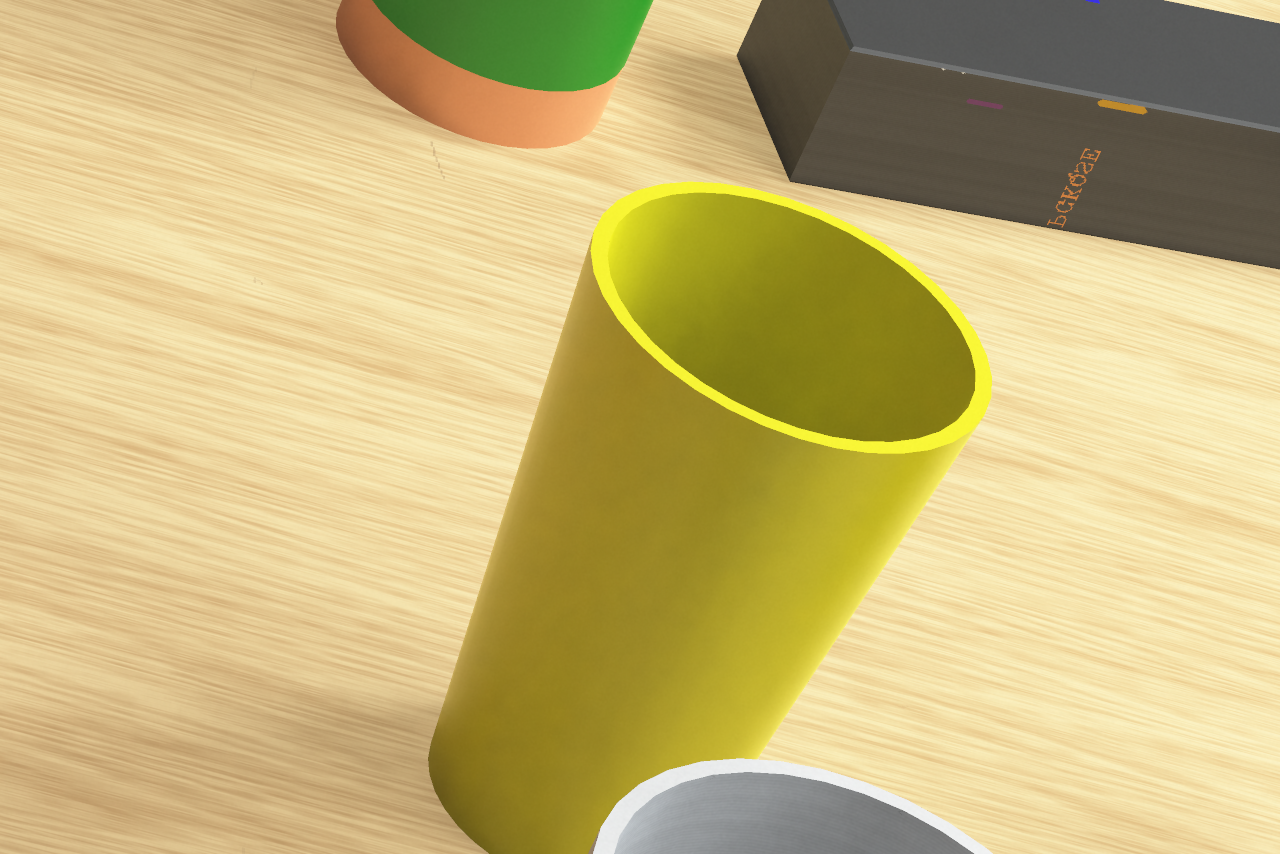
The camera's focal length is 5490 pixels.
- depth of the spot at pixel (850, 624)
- I'd say 41.4 inches.
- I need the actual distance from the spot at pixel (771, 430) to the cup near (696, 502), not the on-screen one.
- I'd say 0.8 inches.
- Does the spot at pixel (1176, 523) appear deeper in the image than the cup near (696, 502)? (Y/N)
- Y.
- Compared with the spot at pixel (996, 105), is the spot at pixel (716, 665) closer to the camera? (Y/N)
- Y.
